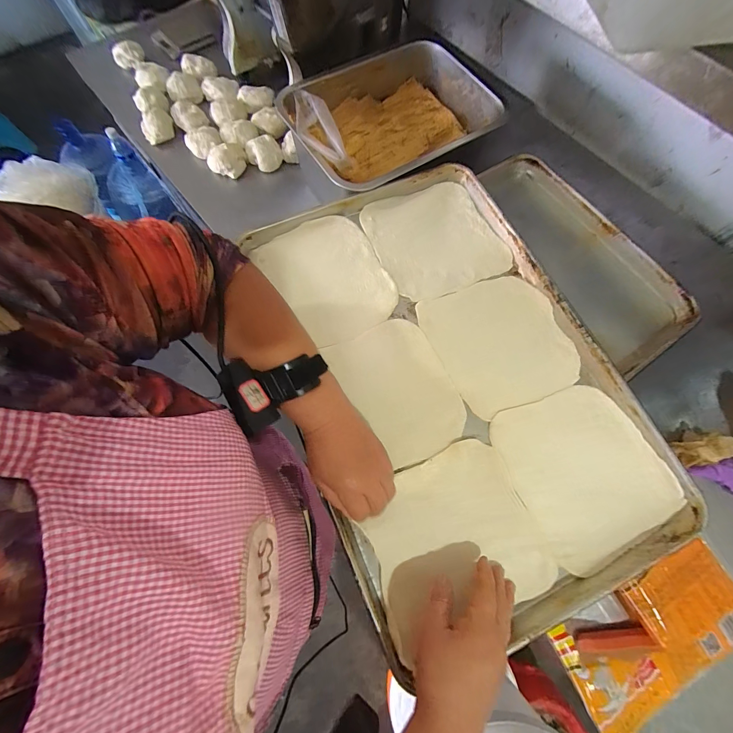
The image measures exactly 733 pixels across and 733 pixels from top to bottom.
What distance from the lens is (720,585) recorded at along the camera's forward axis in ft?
1.419

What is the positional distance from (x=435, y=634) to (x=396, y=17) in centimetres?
131.4

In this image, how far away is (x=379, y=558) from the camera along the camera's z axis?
356 millimetres

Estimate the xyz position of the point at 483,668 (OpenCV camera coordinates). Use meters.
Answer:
(0.096, 0.249, 0.260)

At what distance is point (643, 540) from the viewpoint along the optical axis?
1.227 feet

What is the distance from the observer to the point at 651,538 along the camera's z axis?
37.4 centimetres

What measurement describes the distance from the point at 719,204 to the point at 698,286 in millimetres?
182

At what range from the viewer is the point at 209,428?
0.801ft

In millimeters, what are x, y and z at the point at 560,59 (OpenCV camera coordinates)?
(427, -675, 696)

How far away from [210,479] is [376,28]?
0.875m

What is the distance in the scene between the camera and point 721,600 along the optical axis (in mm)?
426

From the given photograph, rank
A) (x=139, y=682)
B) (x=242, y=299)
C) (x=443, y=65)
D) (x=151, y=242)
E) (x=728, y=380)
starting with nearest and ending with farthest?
1. (x=139, y=682)
2. (x=151, y=242)
3. (x=242, y=299)
4. (x=728, y=380)
5. (x=443, y=65)

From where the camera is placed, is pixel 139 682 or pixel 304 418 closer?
pixel 139 682

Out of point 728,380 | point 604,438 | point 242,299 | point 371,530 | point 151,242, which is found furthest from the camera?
point 728,380

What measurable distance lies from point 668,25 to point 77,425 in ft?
2.116

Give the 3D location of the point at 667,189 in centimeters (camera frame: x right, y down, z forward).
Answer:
(66.6, -39.3, 70.1)

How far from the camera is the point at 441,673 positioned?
260 mm

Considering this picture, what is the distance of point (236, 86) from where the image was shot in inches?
27.84

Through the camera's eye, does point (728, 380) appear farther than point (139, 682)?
Yes

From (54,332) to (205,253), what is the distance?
0.137 meters

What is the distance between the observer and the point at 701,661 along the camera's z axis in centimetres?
40.2

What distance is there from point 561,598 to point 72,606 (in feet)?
1.408

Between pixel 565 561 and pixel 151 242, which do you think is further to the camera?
pixel 565 561
